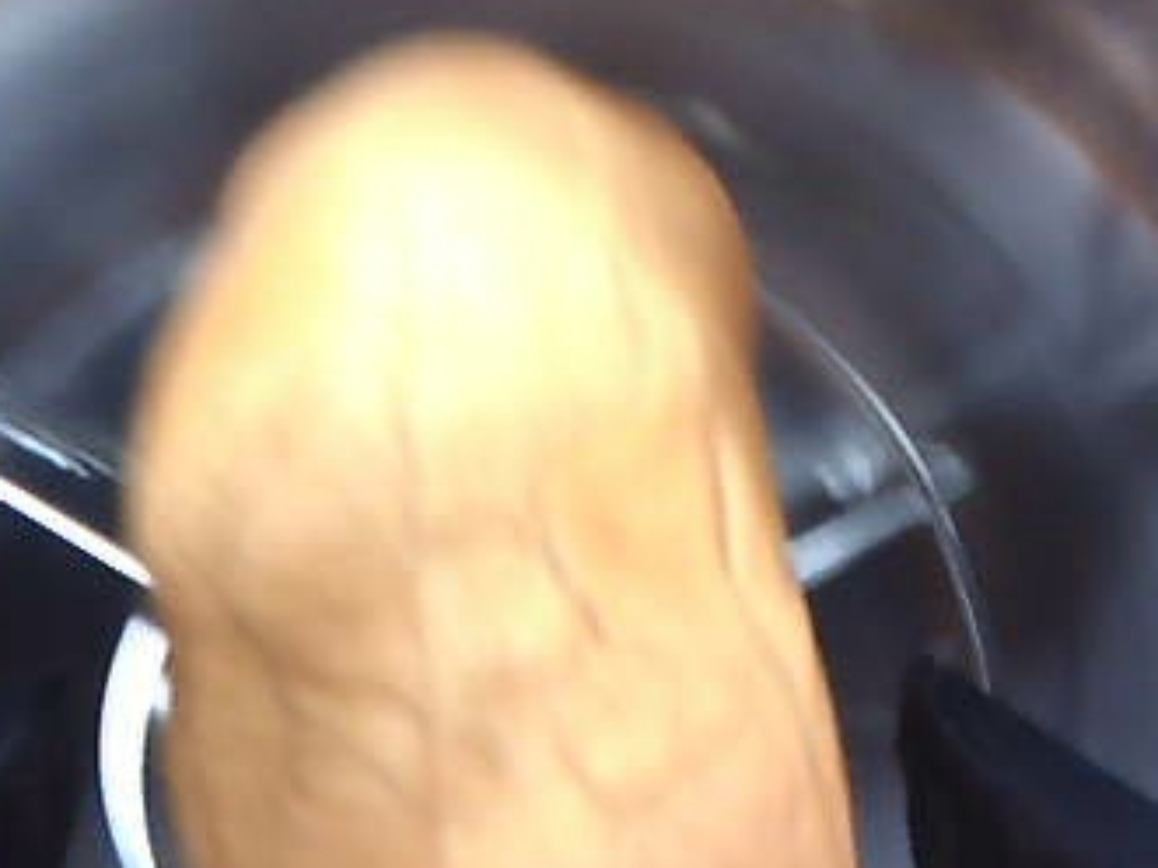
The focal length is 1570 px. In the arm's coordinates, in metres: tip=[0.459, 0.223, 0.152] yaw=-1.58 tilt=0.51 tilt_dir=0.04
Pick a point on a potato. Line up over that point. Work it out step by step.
Potato: pixel (481, 558)
Where the gripper would land: (498, 720)
Offset right in the picture: about -0.001 m
Offset up in the picture: about 0.012 m
Picture right, in the arm's axes = (cos(yaw), sin(yaw)) = (cos(-1.58), sin(-1.58)) = (-0.009, -1.000)
Picture up, in the arm's axes = (-sin(yaw), cos(yaw)) = (1.000, -0.009)
Move = offset right * picture right + offset up * picture up = -0.001 * (-0.009, -1.000) + 0.012 * (1.000, -0.009) = (0.012, 0.001) m
Target = tip + move = (0.459, 0.223) + (0.012, 0.001) = (0.471, 0.224) m
Length of the move = sqrt(0.012^2 + 0.001^2) = 0.012 m
Lined up before moving (within 0.02 m)? 0.012 < 0.02, so yes
